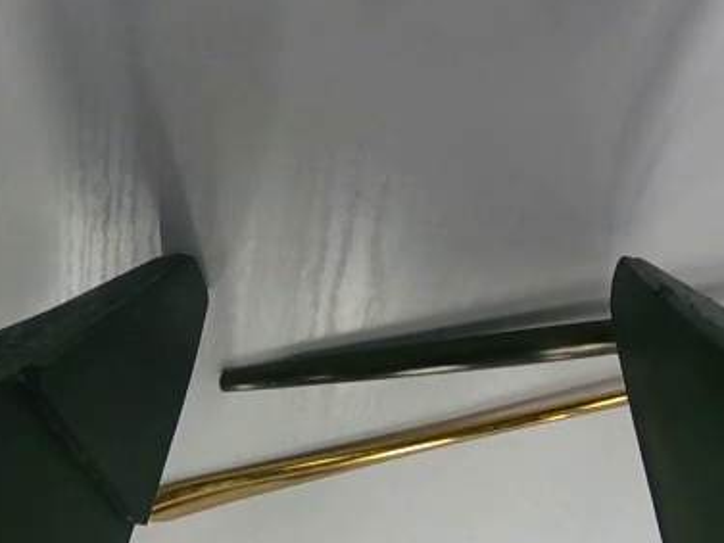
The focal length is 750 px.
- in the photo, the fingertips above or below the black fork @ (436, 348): above
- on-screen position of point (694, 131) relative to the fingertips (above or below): above
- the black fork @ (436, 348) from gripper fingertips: 29 mm
